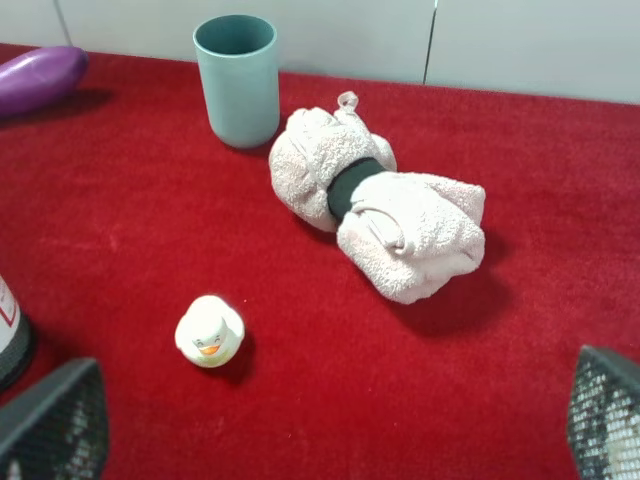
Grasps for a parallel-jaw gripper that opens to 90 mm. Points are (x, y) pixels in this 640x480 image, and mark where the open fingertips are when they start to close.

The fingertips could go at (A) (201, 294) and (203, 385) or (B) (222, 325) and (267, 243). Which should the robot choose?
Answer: A

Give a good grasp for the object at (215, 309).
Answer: [[162, 351], [258, 325]]

